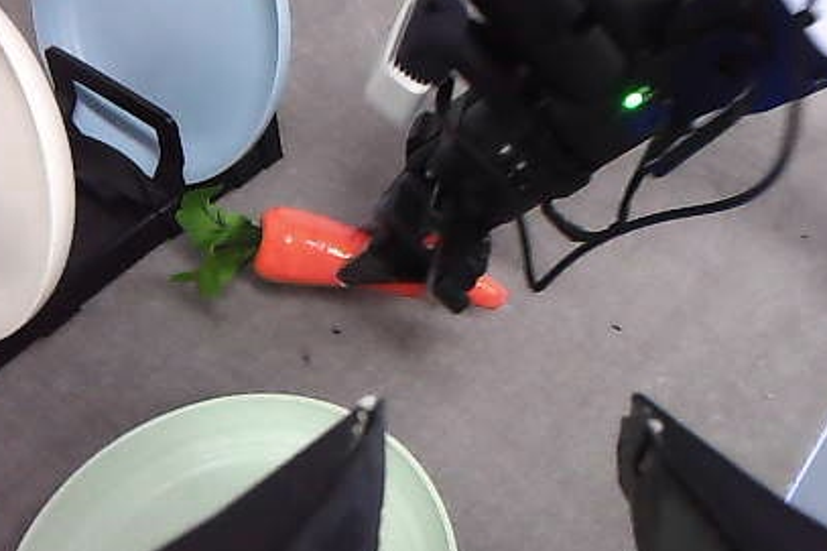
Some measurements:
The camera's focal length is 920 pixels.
The side offset from the fingertips to the carrot at pixel (x=322, y=251) works out to 4 in left.
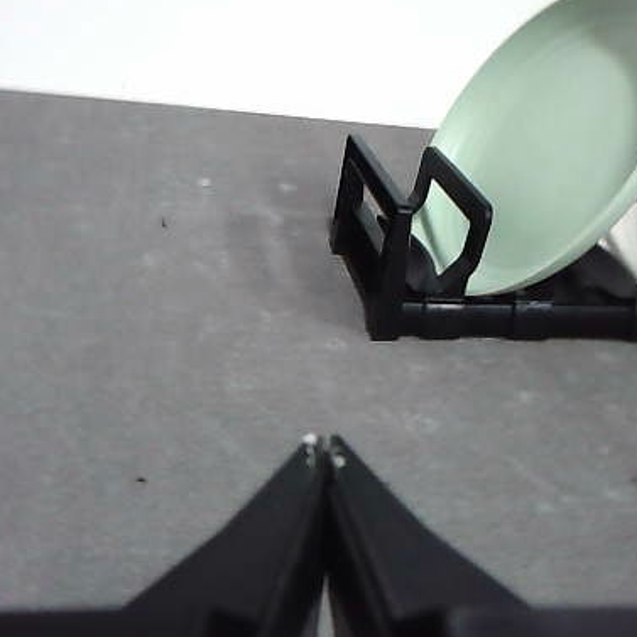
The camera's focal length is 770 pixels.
The side offset from the fingertips to the green plate at pixel (x=551, y=137) works out to 5 in right.
